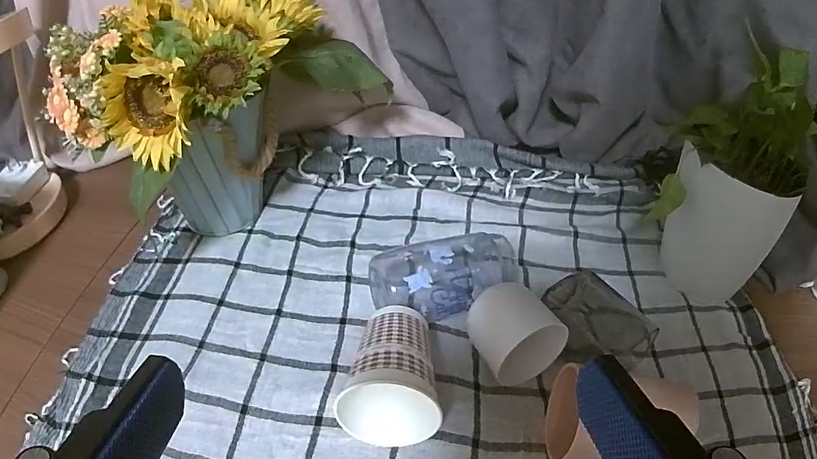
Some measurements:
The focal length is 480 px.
**With the gripper opened to 10 cm, will the paper cup at (512, 328) fit between the fingers? Write 1 for yes and 0 for no.**
1

**What's the depth to the paper cup at (512, 328) (cm)? Leave out the unit.**
34.1

